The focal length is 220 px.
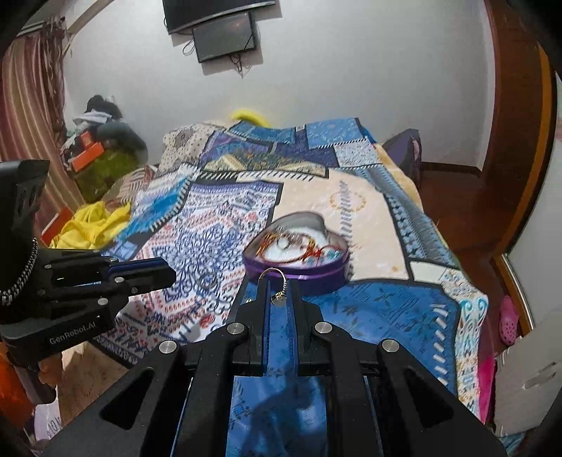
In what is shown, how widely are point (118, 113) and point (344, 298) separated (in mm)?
2027

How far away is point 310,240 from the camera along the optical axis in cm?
22.6

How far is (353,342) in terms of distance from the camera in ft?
0.23

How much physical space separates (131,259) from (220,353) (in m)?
0.26

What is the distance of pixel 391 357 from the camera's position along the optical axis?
2.28 inches

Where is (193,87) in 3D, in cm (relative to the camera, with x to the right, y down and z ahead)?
(-56.6, -102.1, 119.5)

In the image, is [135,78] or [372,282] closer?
[372,282]

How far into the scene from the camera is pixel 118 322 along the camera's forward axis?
0.542 ft

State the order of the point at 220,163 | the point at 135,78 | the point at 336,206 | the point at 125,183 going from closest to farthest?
the point at 336,206 → the point at 220,163 → the point at 125,183 → the point at 135,78

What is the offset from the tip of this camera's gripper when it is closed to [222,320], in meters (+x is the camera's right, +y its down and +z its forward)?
(-0.049, 0.045, 0.058)

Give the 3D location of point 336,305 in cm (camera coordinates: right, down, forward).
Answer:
(5.3, 6.1, 17.1)

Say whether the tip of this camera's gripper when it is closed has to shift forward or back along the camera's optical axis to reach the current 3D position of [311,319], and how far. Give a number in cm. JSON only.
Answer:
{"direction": "back", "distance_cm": 4.3}

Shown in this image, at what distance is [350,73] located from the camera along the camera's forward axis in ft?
3.46

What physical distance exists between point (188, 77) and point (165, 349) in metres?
1.65

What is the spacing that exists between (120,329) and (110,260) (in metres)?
0.08

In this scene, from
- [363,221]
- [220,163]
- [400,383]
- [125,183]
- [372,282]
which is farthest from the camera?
[125,183]

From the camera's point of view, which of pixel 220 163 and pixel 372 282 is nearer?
pixel 372 282

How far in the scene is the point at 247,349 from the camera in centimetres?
7.0

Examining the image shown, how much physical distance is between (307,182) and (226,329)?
1.030 ft

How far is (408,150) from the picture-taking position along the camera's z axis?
43.53 inches

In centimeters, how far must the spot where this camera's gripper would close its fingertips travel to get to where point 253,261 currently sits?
7.2

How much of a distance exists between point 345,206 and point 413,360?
255 millimetres

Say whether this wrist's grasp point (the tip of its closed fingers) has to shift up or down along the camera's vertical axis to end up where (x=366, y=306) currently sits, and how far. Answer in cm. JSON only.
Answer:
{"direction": "down", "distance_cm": 2.5}

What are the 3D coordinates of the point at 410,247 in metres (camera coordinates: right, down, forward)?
(0.155, 0.016, 0.212)

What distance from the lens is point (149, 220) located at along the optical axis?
324 mm

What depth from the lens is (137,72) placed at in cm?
106.6

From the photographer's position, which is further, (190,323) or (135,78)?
(135,78)
